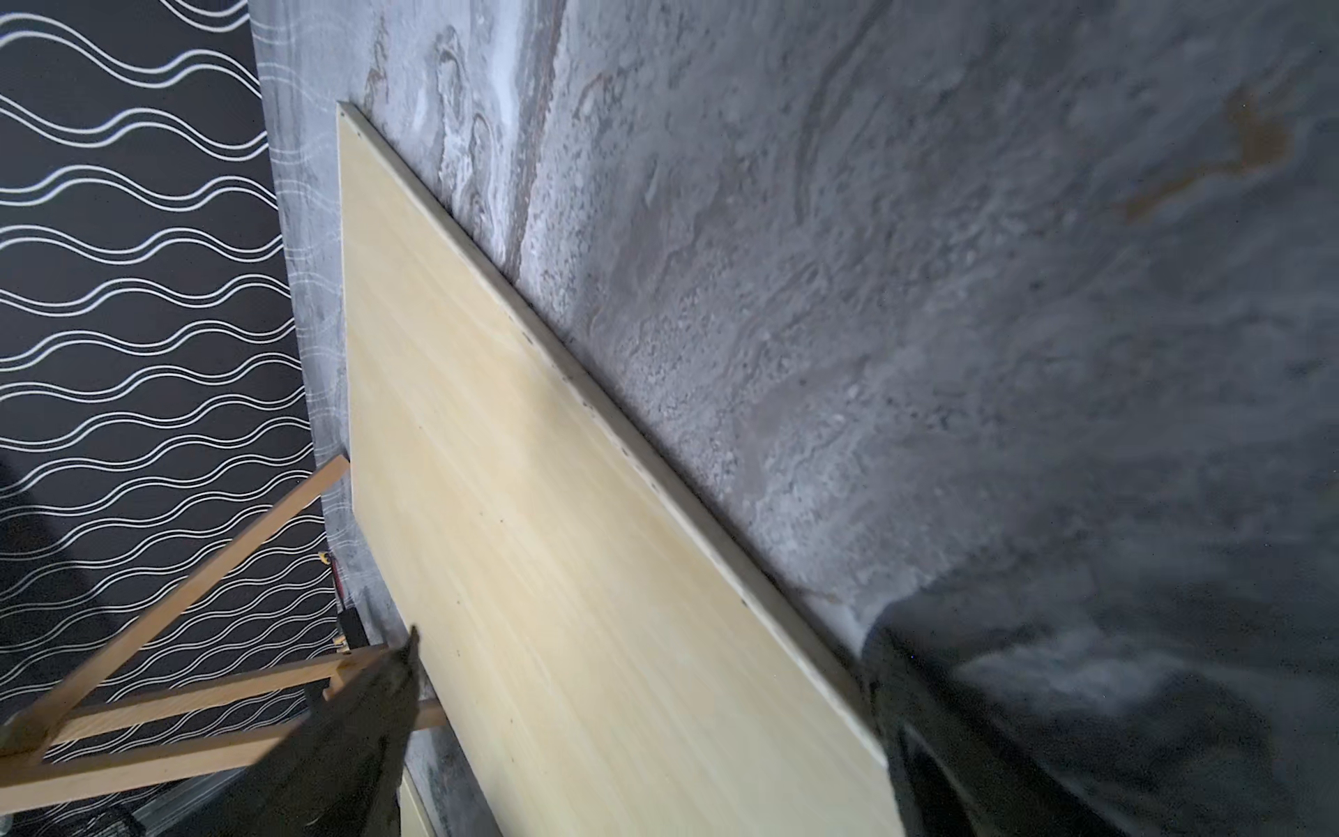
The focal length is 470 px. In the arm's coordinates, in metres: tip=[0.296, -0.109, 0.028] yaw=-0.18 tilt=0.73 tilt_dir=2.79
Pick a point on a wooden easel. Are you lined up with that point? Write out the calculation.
Wooden easel: pixel (114, 774)
Where the gripper would land if lowered straight down: (725, 602)
Offset right in the picture ≈ -0.308 m
Offset up in the picture ≈ -0.199 m
Picture right, in the arm's axes = (cos(yaw), sin(yaw)) = (cos(-0.18), sin(-0.18)) = (0.984, -0.179)
Picture up, in the arm's axes = (-sin(yaw), cos(yaw)) = (0.179, 0.984)
Move = offset right · picture right + offset up · picture up = -0.308 · (0.984, -0.179) + (-0.199) · (0.179, 0.984) = (-0.339, -0.141) m
New position = tip + move = (0.296, -0.109) + (-0.339, -0.141) = (-0.043, -0.250) m
Length of the move = √((-0.339)² + (-0.141)²) = 0.367 m
Lined up (within 0.02 m)? 0.367 ≥ 0.02, so no
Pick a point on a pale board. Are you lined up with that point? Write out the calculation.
Pale board: pixel (648, 702)
Where the gripper would land if lowered straight down: (725, 602)
Offset right in the picture ≈ -0.024 m
Offset up in the picture ≈ -0.048 m
Picture right, in the arm's axes = (cos(yaw), sin(yaw)) = (cos(-0.18), sin(-0.18)) = (0.984, -0.179)
Picture up, in the arm's axes = (-sin(yaw), cos(yaw)) = (0.179, 0.984)
Move = offset right · picture right + offset up · picture up = -0.024 · (0.984, -0.179) + (-0.048) · (0.179, 0.984) = (-0.032, -0.043) m
New position = tip + move = (0.296, -0.109) + (-0.032, -0.043) = (0.264, -0.152) m
Length of the move = √((-0.032)² + (-0.043)²) = 0.054 m
Lined up (within 0.02 m)? 0.054 ≥ 0.02, so no
